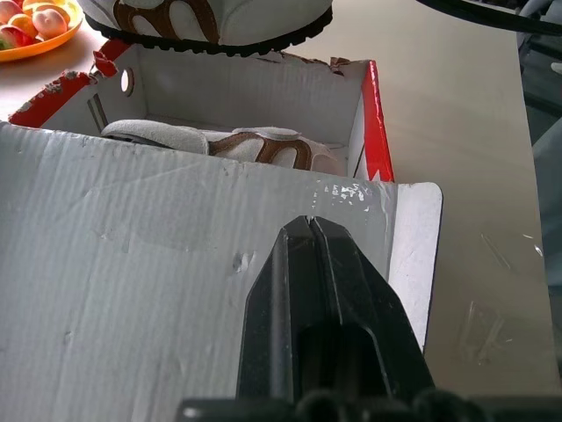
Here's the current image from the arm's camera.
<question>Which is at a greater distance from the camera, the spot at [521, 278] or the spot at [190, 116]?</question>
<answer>spot at [190, 116]</answer>
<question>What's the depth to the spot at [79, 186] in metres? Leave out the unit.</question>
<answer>0.125</answer>
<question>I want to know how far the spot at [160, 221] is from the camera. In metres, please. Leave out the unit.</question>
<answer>0.120</answer>
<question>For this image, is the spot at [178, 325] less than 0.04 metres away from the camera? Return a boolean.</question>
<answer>False</answer>
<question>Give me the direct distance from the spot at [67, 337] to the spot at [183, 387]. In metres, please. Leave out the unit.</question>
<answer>0.041</answer>
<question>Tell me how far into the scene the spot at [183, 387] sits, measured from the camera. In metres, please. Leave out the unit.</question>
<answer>0.105</answer>
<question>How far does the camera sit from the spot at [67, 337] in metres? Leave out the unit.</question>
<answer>0.109</answer>
